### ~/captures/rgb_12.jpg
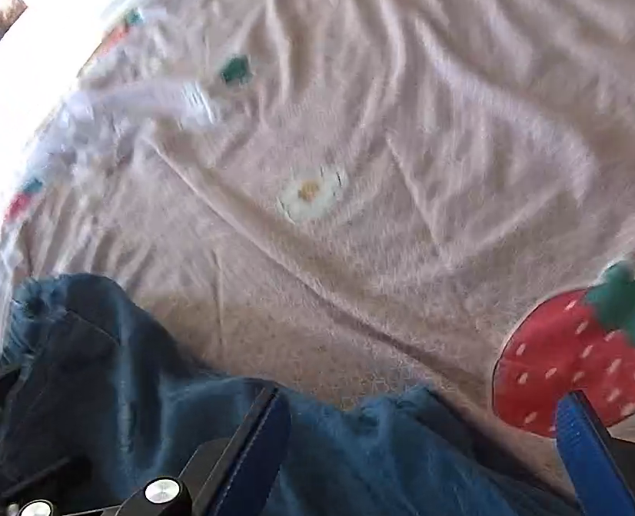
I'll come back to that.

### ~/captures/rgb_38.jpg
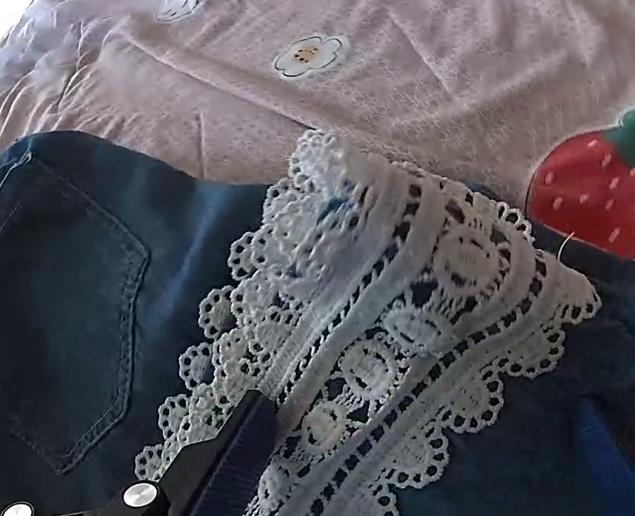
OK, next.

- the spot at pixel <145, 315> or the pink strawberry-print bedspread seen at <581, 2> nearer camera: The spot at pixel <145, 315>
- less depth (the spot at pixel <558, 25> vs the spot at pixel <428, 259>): The spot at pixel <428, 259>
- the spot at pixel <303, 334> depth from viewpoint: 115 mm
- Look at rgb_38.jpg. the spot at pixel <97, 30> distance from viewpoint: 324 mm
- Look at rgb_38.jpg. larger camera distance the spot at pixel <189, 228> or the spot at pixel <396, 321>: The spot at pixel <189, 228>
